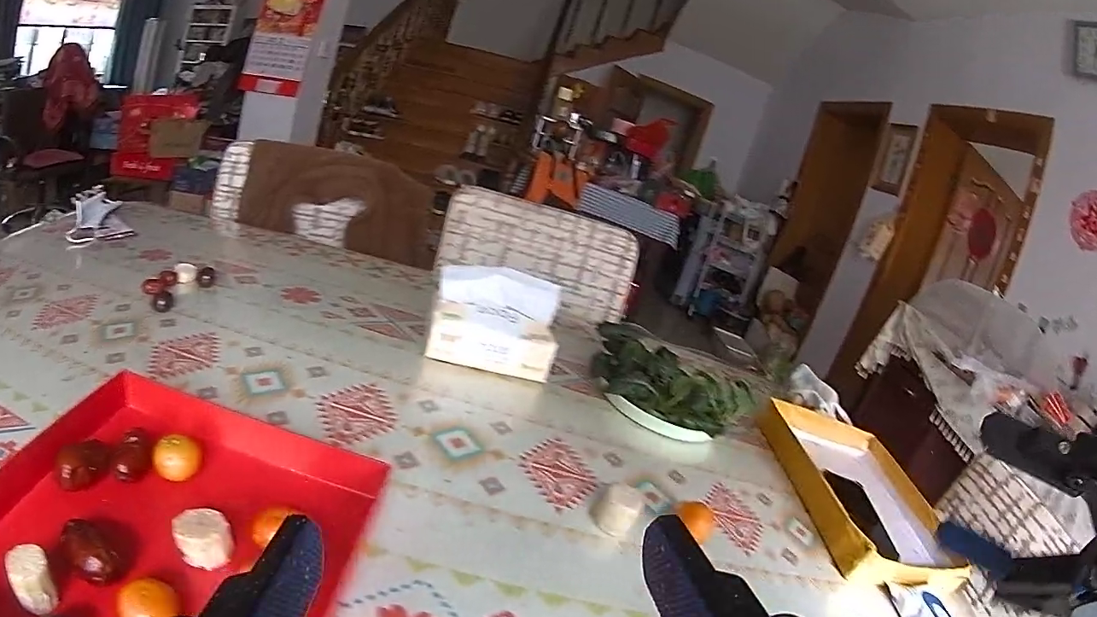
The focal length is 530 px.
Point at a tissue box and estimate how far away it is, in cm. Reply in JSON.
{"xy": [469, 343], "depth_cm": 56.3}
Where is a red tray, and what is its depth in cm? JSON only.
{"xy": [255, 467], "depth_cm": 35.2}
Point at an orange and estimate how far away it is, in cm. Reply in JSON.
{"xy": [146, 602], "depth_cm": 20.6}
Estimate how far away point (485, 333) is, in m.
0.56
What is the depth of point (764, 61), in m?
3.72
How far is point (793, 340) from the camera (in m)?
3.10
